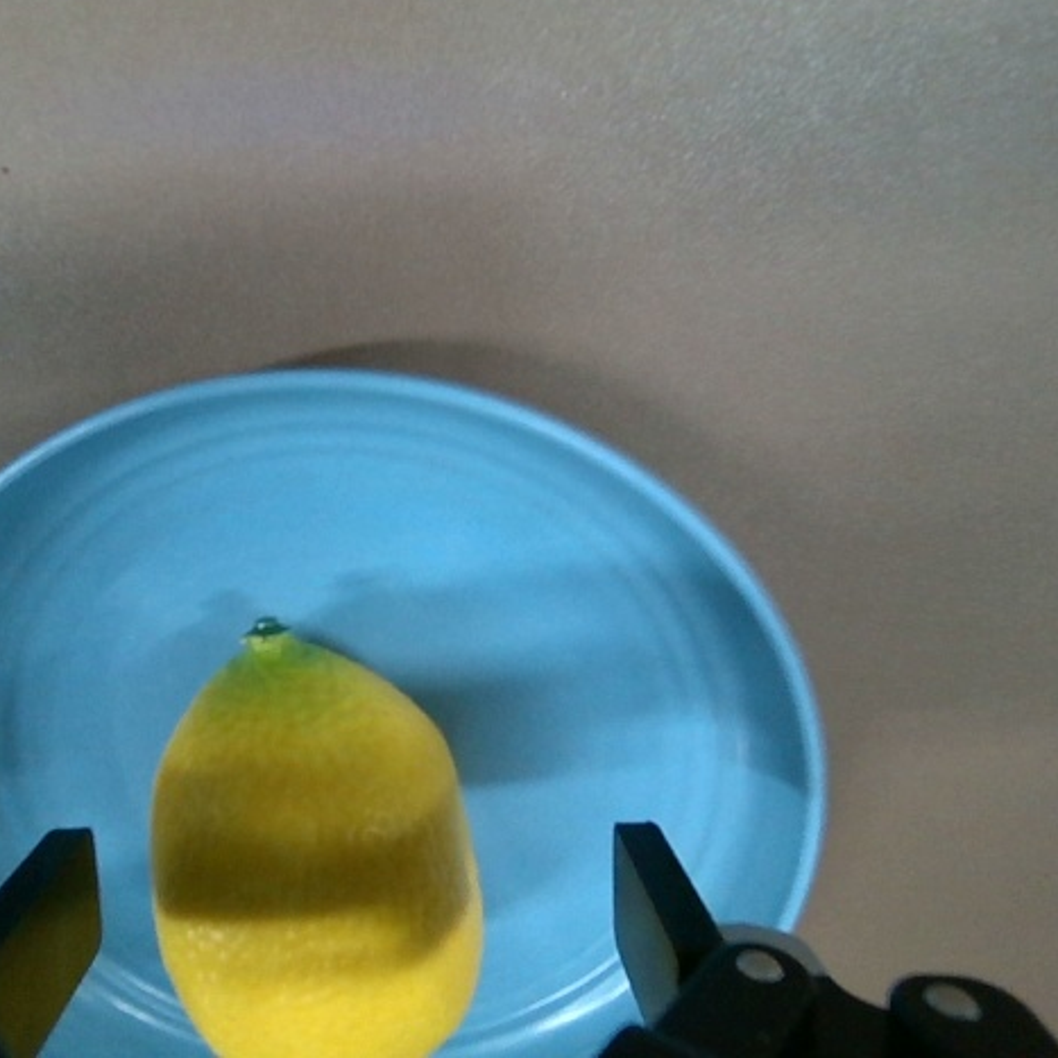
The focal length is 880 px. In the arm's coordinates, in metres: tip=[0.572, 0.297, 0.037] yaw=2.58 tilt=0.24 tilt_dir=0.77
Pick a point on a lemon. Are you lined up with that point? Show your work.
Lemon: pixel (316, 841)
Going straight down, the gripper lands at: (358, 836)
Gap right in the image ≈ -0.005 m
Gap up in the image ≈ 0.008 m
Image right, in the arm's axes = (cos(yaw), sin(yaw)) = (cos(2.58), sin(2.58)) = (-0.846, 0.533)
Image up, in the arm's axes = (-sin(yaw), cos(yaw)) = (-0.533, -0.846)
Move = gap right * image right + gap up * image up = -0.005 * (-0.846, 0.533) + 0.008 * (-0.533, -0.846) = (0.000, -0.009) m
Target = tip + move = (0.572, 0.297) + (0.000, -0.009) = (0.572, 0.288) m
Length of the move = sqrt(0.000^2 + (-0.009)^2) = 0.009 m
Lined up (within 0.02 m)? 0.009 < 0.02, so yes
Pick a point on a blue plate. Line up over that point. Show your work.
Blue plate: pixel (590, 538)
Going straight down, the gripper lands at: (358, 836)
Gap right in the image ≈ 0.044 m
Gap up in the image ≈ 0.049 m
Image right, in the arm's axes = (cos(yaw), sin(yaw)) = (cos(2.58), sin(2.58)) = (-0.846, 0.533)
Image up, in the arm's axes = (-sin(yaw), cos(yaw)) = (-0.533, -0.846)
Move = gap right * image right + gap up * image up = 0.044 * (-0.846, 0.533) + 0.049 * (-0.533, -0.846) = (-0.063, -0.018) m
Target = tip + move = (0.572, 0.297) + (-0.063, -0.018) = (0.509, 0.279) m
Length of the move = sqrt((-0.063)^2 + (-0.018)^2) = 0.066 m
Already lined up (within 0.02 m)? 0.066 >= 0.02, so no
